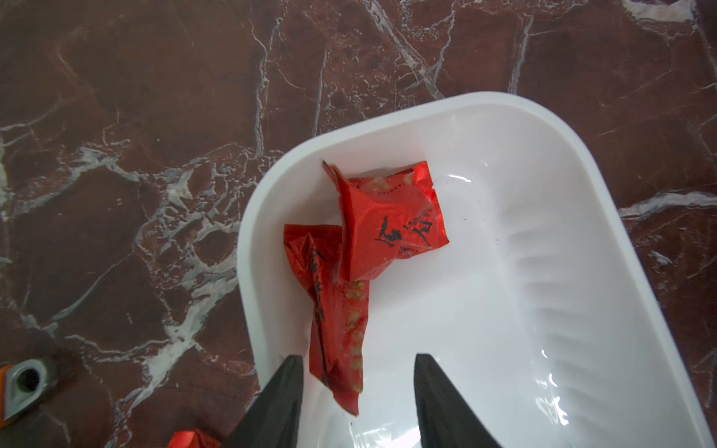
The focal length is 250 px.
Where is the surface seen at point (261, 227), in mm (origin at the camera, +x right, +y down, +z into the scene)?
(-42, 2, 110)

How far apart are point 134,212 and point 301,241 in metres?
0.127

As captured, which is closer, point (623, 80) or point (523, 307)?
point (523, 307)

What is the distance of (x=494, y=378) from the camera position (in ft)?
0.525

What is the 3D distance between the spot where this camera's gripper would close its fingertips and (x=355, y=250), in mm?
44

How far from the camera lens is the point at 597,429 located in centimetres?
14.4

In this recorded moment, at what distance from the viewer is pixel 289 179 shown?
11.4 cm

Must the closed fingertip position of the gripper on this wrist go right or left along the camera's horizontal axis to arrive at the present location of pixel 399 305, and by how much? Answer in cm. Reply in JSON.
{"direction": "right", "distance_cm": 2.7}

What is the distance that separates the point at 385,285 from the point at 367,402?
67 millimetres

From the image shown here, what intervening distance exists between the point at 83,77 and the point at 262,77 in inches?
5.04

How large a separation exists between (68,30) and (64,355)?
21.6 cm

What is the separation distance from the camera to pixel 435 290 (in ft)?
0.545

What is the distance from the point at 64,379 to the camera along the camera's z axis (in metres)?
0.153

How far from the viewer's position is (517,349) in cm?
16.3

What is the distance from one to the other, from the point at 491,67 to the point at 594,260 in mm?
149

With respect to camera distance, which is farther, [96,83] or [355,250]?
[96,83]

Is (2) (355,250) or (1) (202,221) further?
(1) (202,221)

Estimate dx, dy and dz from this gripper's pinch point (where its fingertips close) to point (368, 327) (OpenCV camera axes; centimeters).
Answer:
(0.7, 1.2, 6.5)

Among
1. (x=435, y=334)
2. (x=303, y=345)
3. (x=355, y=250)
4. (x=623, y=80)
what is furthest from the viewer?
(x=623, y=80)

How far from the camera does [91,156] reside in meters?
0.173

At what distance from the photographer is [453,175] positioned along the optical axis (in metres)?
0.176

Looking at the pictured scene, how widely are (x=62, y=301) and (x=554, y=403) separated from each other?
320mm

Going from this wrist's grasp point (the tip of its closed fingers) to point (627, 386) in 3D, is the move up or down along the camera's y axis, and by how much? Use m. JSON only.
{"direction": "down", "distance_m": 0.023}

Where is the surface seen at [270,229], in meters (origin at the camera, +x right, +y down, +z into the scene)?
(-0.041, 0.003, 0.119)

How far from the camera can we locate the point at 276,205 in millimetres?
117

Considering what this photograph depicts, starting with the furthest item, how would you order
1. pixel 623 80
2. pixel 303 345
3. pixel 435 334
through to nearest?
1. pixel 623 80
2. pixel 435 334
3. pixel 303 345

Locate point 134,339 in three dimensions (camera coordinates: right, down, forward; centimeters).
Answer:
(-14.0, 6.9, 15.8)
